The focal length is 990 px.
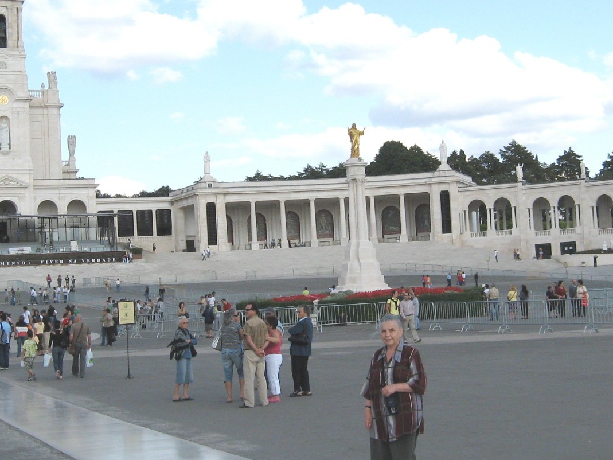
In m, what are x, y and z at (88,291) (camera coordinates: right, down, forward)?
(-13.50, 3.78, 61.31)

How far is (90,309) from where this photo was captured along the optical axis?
49366 mm

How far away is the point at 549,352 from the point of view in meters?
21.1

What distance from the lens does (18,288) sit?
61291mm

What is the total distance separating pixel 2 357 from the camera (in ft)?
84.0

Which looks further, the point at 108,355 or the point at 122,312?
the point at 108,355

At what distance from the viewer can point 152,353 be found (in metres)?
28.6

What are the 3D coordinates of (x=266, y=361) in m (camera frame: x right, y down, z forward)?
(-0.64, 2.08, 15.71)

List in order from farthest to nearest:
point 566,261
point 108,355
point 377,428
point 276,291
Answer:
point 566,261, point 276,291, point 108,355, point 377,428

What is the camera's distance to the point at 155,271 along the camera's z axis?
7129 cm

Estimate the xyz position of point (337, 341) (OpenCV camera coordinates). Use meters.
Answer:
(0.88, 3.15, 27.98)

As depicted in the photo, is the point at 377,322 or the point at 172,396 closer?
the point at 172,396

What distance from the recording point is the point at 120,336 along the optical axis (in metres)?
36.9

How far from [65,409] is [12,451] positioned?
12.6 feet

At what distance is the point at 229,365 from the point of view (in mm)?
15773

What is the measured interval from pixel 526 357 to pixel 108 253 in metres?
59.9

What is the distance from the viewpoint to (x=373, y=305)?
33.1 metres

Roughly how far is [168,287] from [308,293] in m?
26.9

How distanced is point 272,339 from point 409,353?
8343 millimetres

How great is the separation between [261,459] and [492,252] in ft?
232

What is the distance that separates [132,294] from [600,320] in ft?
112

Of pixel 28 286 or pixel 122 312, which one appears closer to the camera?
pixel 122 312

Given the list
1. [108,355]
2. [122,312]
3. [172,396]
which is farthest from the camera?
[108,355]
